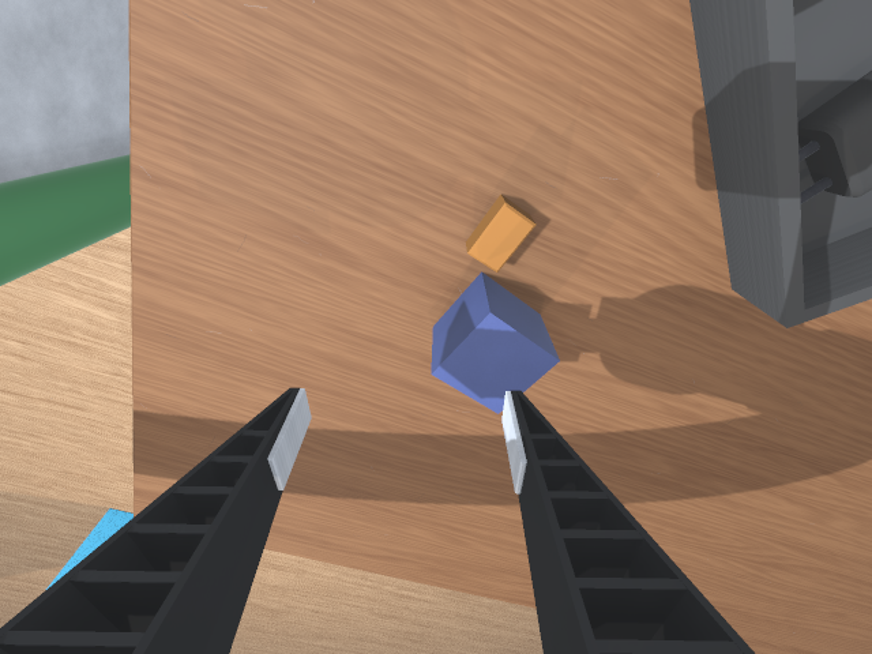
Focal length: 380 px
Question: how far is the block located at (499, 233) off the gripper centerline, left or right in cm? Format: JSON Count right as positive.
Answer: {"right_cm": 3.8}

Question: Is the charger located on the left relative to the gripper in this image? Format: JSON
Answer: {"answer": false}

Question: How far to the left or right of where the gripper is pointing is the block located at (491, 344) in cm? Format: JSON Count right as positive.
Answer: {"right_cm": 3.5}

